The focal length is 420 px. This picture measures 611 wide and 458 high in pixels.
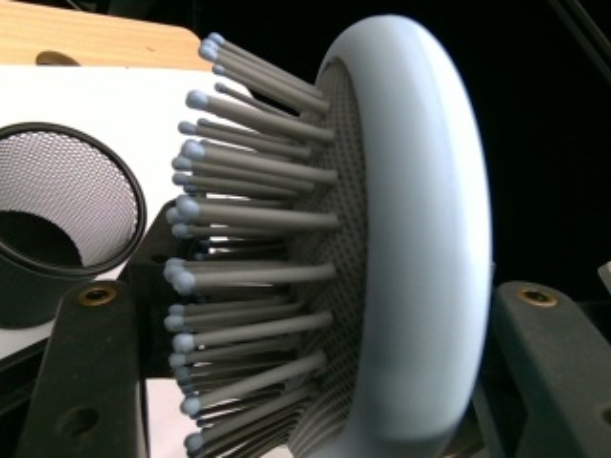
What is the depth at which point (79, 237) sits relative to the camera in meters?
0.278

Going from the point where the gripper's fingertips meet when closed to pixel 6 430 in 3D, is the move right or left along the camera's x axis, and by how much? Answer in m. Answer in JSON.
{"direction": "left", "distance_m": 0.046}

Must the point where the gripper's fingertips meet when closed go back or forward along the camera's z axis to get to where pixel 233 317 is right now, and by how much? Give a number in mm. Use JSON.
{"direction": "back", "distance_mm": 32}

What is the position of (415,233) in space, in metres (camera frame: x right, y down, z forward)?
(0.016, 0.001, 0.062)

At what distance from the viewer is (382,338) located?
0.212 feet

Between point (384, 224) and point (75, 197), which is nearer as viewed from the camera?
point (384, 224)

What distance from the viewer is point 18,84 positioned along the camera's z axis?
32.0 centimetres

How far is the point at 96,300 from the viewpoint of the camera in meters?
0.073

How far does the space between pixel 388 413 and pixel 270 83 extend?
6.5 centimetres

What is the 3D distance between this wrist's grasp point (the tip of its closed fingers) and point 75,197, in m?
0.209

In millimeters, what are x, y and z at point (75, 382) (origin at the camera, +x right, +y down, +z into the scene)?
(-32, 21, 54)

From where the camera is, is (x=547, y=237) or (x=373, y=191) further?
(x=547, y=237)

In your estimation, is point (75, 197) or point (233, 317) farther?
point (75, 197)

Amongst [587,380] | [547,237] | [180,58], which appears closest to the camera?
[587,380]

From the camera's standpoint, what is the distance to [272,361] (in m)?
0.084

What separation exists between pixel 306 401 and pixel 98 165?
21.0 cm

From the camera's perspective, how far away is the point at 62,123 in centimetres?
33.4

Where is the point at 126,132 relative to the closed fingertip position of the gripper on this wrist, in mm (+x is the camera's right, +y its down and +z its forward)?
(-170, -94, 270)

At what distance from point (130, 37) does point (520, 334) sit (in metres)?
0.547

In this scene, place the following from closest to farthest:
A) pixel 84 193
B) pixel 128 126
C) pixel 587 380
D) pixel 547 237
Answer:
pixel 587 380, pixel 84 193, pixel 128 126, pixel 547 237

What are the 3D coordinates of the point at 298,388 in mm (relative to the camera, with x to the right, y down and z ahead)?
(-2, 32, 82)

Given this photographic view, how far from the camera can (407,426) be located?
6.6cm

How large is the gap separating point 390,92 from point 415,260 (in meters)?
0.027

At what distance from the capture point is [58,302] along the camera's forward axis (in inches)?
8.96

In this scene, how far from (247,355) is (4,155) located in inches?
7.97

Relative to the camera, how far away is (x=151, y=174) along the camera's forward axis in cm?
38.1

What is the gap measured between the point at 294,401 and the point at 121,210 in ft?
0.650
